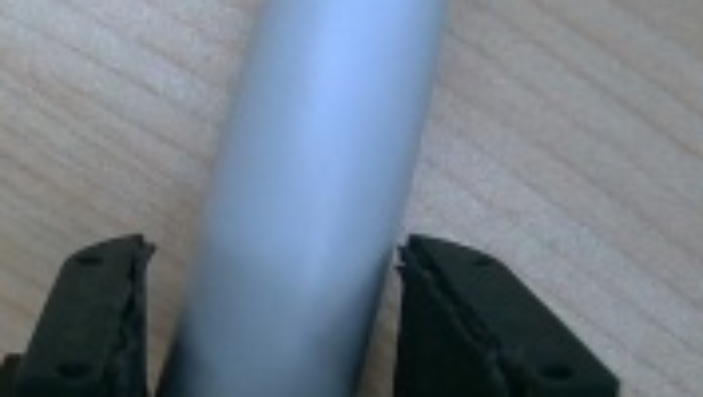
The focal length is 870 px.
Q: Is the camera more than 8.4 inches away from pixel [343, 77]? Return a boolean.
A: false
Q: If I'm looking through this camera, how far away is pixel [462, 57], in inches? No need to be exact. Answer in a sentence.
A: It's about 5 inches away.
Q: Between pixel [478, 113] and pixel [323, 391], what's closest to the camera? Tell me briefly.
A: Closer: pixel [323, 391]
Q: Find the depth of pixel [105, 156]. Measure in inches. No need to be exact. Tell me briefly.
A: Looks like 5 inches.
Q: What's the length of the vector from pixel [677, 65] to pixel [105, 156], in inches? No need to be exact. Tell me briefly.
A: Around 3 inches.
